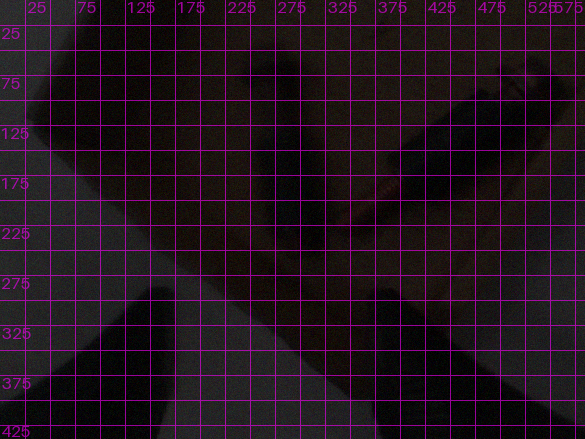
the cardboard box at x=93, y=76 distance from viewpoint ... 8 in
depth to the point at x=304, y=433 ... 7 in
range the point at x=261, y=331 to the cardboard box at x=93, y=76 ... 4 in
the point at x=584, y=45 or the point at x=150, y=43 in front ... the point at x=584, y=45
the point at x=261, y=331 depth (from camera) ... 8 in
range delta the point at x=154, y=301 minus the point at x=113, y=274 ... -4 in
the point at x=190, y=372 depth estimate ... 8 in
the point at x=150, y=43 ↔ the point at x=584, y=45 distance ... 6 in
